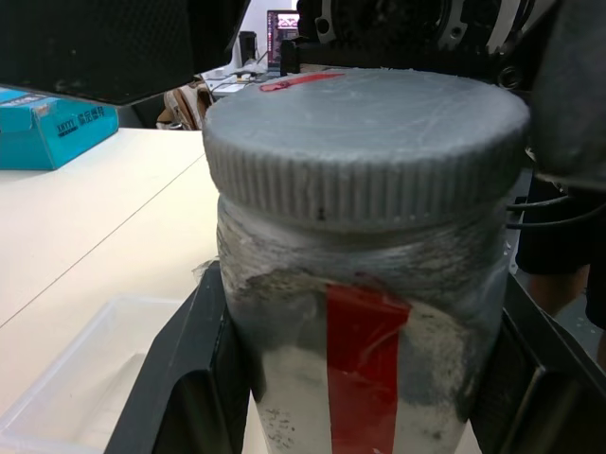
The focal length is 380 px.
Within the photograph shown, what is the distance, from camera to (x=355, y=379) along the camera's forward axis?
0.200 feet

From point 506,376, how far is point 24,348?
12.91 inches

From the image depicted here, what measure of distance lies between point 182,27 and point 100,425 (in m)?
0.232

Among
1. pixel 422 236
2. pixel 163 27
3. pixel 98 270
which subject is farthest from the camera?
pixel 98 270

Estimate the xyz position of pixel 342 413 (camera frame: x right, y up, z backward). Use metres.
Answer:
(0.007, -0.033, -0.066)

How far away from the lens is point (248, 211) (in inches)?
2.18

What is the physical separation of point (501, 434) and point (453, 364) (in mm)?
17

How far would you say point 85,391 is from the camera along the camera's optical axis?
9.39 inches

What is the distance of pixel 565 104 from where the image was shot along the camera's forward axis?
0.063 meters

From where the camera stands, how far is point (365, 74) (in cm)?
8.0

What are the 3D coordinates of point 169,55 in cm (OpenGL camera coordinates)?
(-3.0, 4.0, -8.6)

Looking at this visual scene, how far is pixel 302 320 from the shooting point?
5.8 cm

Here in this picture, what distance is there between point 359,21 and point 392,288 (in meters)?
0.069

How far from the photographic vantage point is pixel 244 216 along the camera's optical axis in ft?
0.184

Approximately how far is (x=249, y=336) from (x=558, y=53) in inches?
2.88

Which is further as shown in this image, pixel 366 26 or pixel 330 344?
pixel 366 26

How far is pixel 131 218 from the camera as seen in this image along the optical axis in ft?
1.472

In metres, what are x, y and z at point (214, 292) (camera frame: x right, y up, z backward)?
(-0.017, -0.012, -0.072)

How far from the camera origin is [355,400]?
0.208 feet

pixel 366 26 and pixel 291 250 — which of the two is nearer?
pixel 291 250

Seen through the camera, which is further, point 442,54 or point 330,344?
point 442,54

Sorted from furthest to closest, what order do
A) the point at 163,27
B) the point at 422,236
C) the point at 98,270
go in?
the point at 98,270 > the point at 163,27 > the point at 422,236

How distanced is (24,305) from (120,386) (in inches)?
5.81
